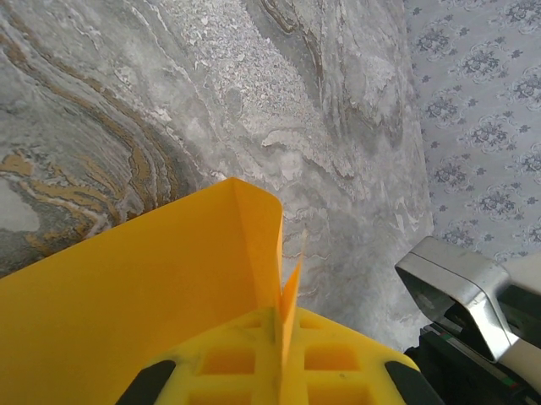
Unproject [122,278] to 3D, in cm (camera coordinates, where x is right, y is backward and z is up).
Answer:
(-4.1, -8.8, -2.0)

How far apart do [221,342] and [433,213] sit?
0.617m

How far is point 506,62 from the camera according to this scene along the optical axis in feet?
1.692

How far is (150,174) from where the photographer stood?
103mm

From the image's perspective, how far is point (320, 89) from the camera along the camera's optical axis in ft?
0.717

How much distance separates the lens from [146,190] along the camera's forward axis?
0.101 meters

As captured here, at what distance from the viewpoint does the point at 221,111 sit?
0.436 ft

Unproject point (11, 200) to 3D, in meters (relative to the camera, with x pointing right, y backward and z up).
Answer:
(-0.058, -0.072, 0.001)

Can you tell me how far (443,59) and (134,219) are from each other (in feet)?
2.039

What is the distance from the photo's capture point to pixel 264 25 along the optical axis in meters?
0.167

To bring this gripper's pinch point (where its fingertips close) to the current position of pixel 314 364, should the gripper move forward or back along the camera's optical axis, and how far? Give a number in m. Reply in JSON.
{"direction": "back", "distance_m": 0.023}

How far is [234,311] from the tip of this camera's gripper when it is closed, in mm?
29

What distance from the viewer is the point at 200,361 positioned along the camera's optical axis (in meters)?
0.063

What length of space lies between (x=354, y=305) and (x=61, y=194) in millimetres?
201

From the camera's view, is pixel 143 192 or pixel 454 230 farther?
pixel 454 230

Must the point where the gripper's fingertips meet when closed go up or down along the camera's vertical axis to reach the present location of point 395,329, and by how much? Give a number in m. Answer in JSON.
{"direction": "down", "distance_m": 0.086}

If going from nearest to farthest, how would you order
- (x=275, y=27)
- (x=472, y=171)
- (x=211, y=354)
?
(x=211, y=354)
(x=275, y=27)
(x=472, y=171)

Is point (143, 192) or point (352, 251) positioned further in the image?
point (352, 251)

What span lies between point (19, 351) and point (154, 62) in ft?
0.287

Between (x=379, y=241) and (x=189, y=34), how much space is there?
23.4cm

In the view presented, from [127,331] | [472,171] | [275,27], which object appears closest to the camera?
[127,331]

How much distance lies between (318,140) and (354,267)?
96 millimetres

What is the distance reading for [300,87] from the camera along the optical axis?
0.195 m

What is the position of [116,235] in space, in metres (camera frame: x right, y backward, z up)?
(-0.042, -0.087, -0.009)

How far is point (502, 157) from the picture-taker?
0.538 m

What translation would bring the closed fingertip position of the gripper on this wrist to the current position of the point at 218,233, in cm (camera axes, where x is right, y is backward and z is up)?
(-2.0, -1.8, 2.5)

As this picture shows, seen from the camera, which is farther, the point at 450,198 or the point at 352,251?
the point at 450,198
